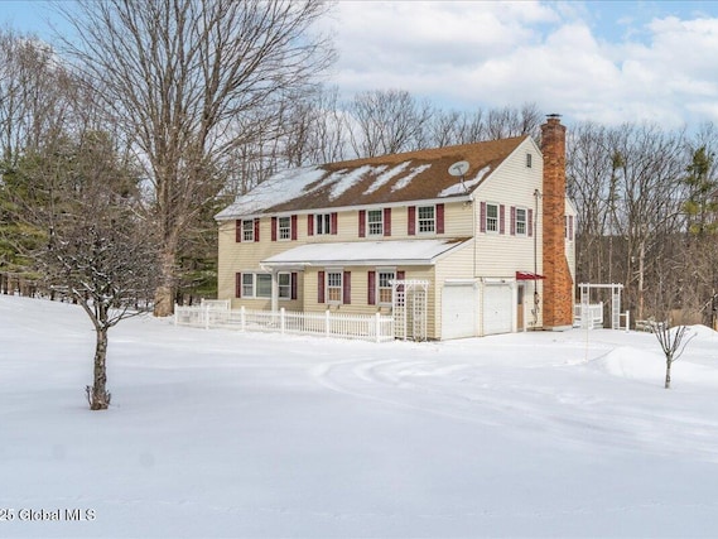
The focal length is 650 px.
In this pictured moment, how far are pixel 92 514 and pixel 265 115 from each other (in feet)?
85.2

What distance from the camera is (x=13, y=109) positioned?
136 ft

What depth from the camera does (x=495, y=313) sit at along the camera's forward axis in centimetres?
2606

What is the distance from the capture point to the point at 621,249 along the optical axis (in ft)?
153

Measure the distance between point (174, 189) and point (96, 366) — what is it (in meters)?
20.1

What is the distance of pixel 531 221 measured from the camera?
28178 mm

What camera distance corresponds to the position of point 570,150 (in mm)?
48682

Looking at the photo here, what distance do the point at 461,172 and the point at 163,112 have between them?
1406 cm

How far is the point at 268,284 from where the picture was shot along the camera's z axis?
31226 mm

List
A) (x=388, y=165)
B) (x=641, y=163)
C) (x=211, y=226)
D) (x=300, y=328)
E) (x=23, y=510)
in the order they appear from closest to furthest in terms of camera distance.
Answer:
(x=23, y=510)
(x=300, y=328)
(x=388, y=165)
(x=211, y=226)
(x=641, y=163)

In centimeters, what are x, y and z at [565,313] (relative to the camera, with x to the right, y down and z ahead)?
(927, 198, 2894)

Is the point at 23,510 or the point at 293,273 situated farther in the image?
the point at 293,273

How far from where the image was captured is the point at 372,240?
2753 centimetres

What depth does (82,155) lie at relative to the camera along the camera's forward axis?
3235cm

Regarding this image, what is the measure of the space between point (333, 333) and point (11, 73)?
3077 centimetres

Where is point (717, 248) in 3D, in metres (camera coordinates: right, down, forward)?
(19.30, -1.15, 34.65)

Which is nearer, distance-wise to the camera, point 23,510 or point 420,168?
point 23,510

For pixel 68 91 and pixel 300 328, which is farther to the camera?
pixel 68 91

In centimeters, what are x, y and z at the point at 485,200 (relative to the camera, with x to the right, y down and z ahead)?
(492, -271, 2526)

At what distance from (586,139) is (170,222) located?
3257 cm

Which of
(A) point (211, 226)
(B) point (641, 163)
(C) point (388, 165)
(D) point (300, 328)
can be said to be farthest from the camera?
(B) point (641, 163)

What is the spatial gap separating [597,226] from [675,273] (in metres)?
6.73

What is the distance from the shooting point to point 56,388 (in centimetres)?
1296
